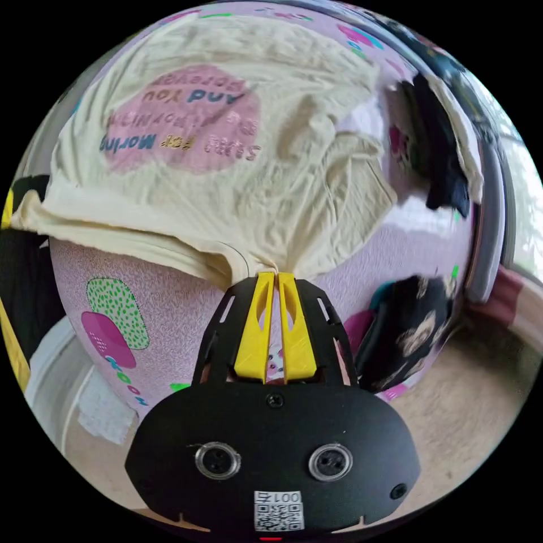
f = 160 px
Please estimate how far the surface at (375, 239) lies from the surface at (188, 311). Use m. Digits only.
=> 0.326
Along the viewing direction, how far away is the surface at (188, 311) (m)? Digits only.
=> 0.211
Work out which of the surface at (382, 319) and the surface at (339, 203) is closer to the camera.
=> surface at (339, 203)
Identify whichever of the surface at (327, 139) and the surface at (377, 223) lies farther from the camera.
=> surface at (377, 223)
